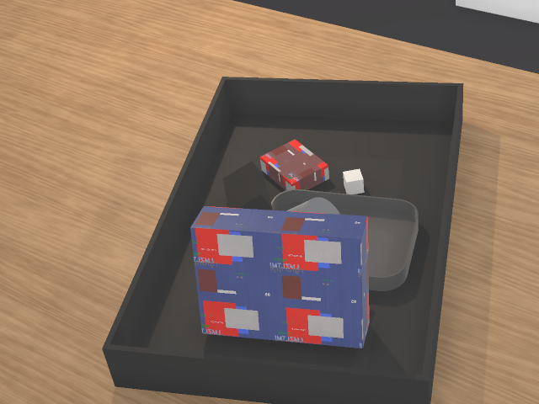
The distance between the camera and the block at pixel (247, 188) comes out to 1.4 meters.
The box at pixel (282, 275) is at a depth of 1.2 meters.
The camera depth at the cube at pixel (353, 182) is 1.5 meters.
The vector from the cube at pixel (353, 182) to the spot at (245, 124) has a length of 0.3 meters.
